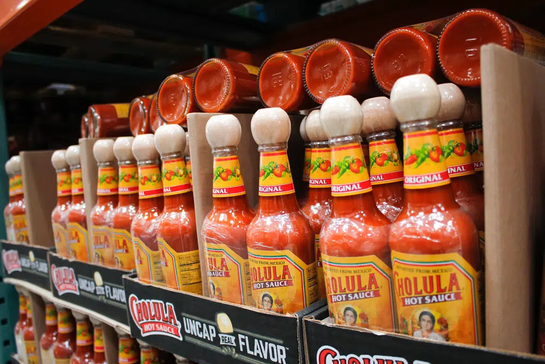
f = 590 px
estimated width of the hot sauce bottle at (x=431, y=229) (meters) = 0.06
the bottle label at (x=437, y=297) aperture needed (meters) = 0.07
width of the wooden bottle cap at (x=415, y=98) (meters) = 0.04
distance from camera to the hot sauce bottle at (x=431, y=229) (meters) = 0.45
